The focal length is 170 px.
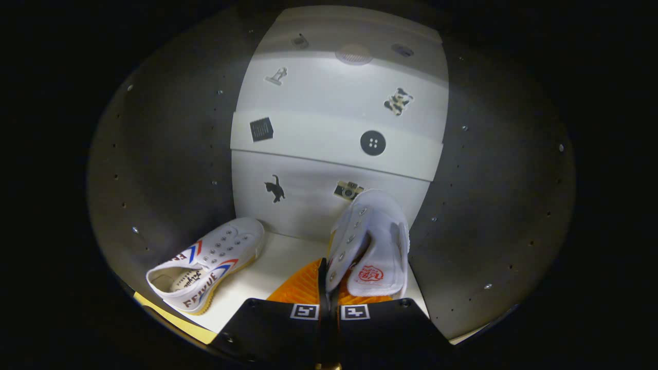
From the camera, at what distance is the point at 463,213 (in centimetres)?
15.7

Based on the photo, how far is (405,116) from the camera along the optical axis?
20.9 centimetres

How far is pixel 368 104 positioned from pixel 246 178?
0.239 m

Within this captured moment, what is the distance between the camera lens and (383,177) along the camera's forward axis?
0.248 m

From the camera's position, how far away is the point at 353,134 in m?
0.225

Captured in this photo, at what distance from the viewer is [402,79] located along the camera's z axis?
0.609 feet

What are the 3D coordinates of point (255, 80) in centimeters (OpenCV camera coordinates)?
(-12.7, -20.8, 19.3)

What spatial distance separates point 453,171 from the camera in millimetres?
188

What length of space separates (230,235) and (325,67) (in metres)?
0.324

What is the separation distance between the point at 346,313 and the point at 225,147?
0.286 metres

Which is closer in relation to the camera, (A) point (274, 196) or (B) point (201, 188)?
(B) point (201, 188)

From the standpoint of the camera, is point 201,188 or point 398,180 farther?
point 398,180

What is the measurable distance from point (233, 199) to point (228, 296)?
0.207m

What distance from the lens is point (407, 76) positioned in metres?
0.182

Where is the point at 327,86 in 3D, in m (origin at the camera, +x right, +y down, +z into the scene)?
(-0.009, -0.176, 0.199)

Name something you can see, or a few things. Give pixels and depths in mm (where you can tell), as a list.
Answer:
- pale floor (277, 267): 210 mm
- white shoe cabinet (334, 134): 227 mm
- white canvas shoe (372, 241)
- yellow strip (169, 316)

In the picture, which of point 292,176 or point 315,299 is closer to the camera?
point 315,299

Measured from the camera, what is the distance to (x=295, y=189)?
0.868 feet
